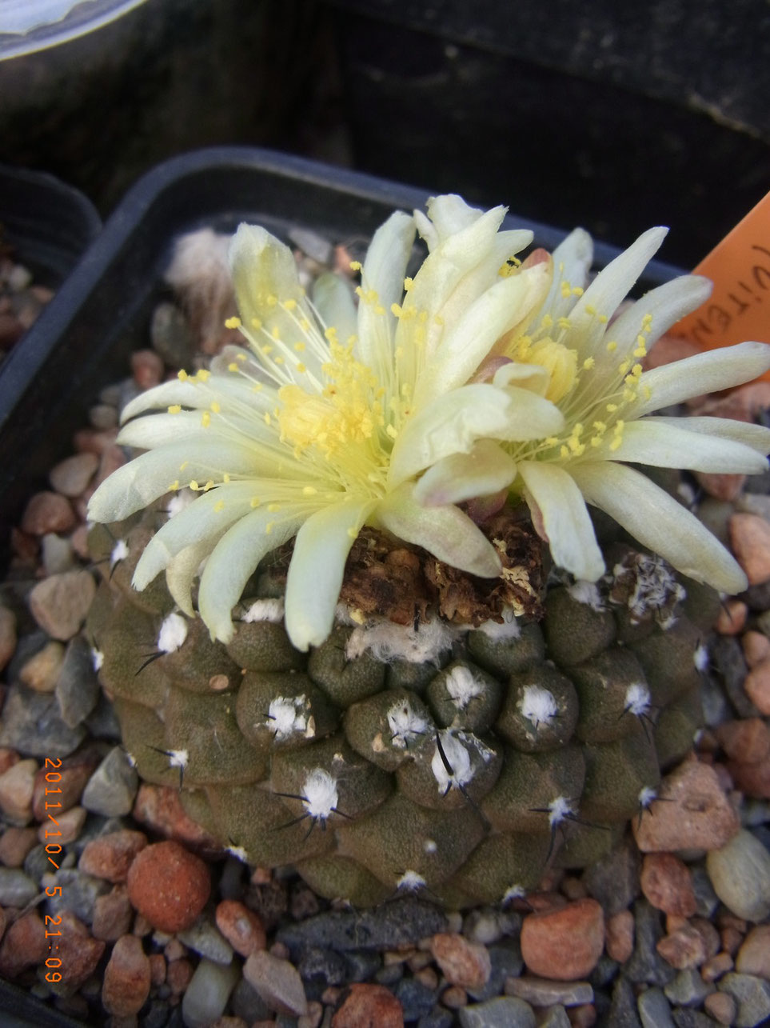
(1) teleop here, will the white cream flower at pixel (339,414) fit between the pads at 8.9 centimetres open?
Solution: Yes
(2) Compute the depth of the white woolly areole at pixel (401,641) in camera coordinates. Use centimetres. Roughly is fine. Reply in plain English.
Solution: The camera sees the white woolly areole at pixel (401,641) at a depth of 11 centimetres.
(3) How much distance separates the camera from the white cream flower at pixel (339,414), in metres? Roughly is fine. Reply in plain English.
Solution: In this image, the depth of the white cream flower at pixel (339,414) is roughly 0.10 metres.
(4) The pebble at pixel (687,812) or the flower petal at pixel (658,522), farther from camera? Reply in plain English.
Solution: Of the pebble at pixel (687,812) and the flower petal at pixel (658,522), the one sitting further away is the pebble.
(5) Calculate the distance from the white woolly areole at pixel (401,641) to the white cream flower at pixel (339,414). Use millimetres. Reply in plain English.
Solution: The Euclidean distance from the white woolly areole at pixel (401,641) to the white cream flower at pixel (339,414) measures 19 millimetres.
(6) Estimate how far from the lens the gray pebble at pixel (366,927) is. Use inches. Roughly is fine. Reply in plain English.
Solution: From the viewpoint of this photo, the gray pebble at pixel (366,927) is 5 inches away.
